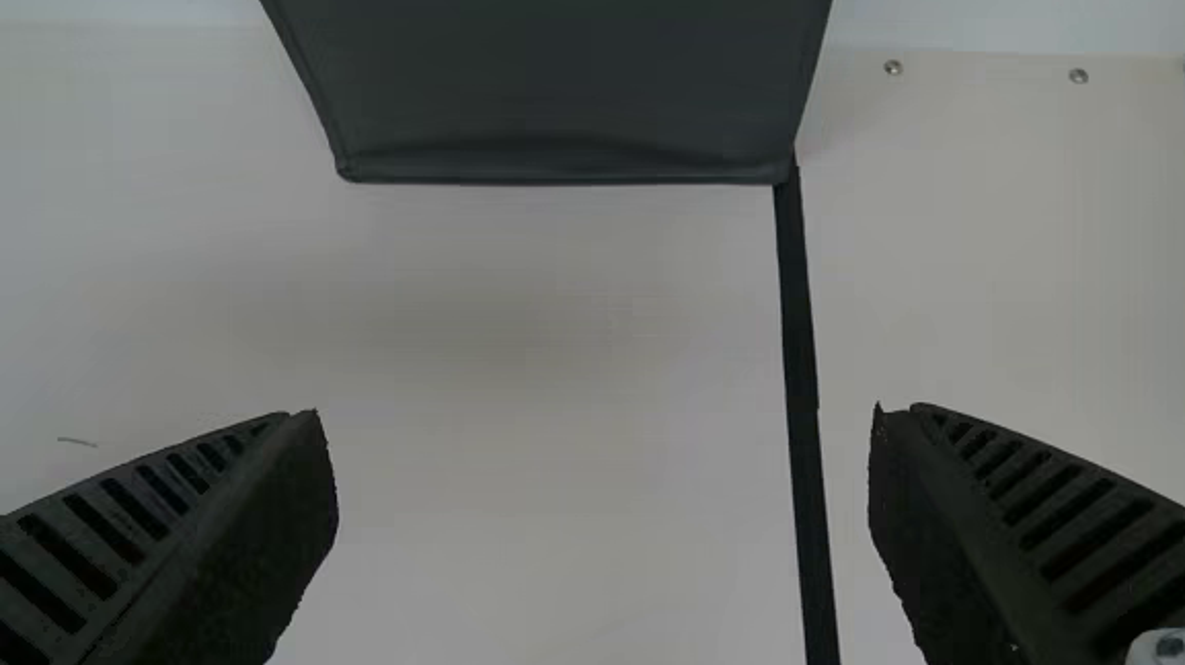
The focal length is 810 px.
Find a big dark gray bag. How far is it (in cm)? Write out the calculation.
Location: (477, 31)
Edge pixels: (282, 34), (820, 34)
Apparent span = 820 - 282 = 538 px
Real span: about 28.4 cm
Distance = focal length * real span / apparent span = 810 * 28.4 / 538 = 42.8 cm
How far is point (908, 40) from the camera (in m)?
0.594
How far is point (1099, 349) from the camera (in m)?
0.500
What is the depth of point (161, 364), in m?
0.465
